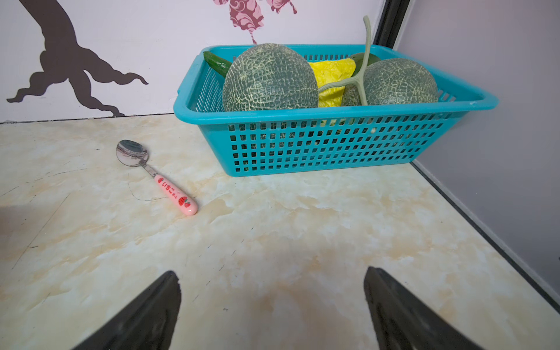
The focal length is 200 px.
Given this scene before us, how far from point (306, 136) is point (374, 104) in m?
0.098

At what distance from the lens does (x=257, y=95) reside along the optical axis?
0.653 ft

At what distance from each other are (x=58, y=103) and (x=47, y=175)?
0.202 meters

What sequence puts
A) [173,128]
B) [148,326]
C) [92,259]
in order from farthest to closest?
[173,128] > [92,259] > [148,326]

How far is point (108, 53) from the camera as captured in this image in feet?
1.173

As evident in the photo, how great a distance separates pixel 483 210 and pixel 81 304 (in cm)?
48.4

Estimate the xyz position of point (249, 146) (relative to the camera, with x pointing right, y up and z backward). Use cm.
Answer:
(-2.8, 2.4, -22.4)

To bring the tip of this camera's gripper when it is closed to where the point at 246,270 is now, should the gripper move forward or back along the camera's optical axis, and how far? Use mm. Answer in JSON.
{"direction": "forward", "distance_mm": 89}

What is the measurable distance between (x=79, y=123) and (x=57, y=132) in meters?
0.037

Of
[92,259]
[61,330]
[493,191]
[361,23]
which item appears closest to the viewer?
[61,330]

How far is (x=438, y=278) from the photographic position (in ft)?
0.601

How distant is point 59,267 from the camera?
0.183 metres

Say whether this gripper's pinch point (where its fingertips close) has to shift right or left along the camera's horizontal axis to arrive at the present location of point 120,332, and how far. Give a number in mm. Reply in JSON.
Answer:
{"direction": "left", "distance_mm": 49}

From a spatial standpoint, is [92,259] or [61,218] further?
[61,218]

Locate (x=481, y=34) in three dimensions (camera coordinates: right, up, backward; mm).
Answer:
(293, 176, -275)

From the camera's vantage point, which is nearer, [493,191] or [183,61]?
[493,191]

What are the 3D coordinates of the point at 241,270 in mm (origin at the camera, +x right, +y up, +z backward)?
(-30, -89, -185)

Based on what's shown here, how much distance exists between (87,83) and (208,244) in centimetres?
40.7

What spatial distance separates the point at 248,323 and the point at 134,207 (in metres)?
0.181

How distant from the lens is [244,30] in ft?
1.252

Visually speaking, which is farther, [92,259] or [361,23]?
[361,23]

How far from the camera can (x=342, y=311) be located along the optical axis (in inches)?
6.42

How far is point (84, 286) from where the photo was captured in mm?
172

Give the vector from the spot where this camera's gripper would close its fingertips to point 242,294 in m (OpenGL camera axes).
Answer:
(-0.027, -0.051, -0.075)

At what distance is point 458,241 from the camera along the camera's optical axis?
210 mm

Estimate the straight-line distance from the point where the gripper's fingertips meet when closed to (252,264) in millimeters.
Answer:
102

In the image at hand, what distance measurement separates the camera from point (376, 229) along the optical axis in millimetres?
219
